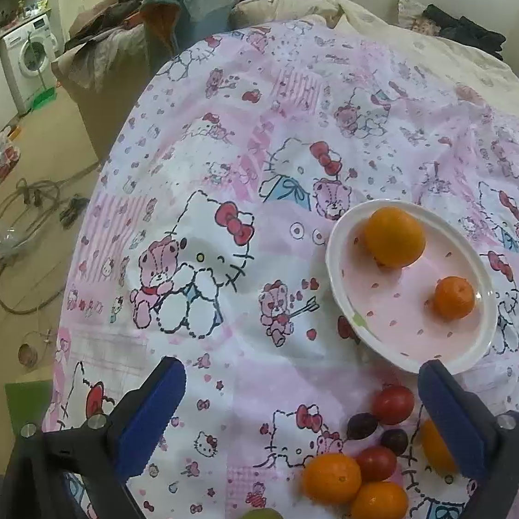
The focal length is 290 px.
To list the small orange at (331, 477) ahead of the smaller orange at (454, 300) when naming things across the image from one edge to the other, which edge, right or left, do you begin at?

left

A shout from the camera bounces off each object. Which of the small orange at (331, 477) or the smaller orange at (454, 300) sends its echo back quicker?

the small orange

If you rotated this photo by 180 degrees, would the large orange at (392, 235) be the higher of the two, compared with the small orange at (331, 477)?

no

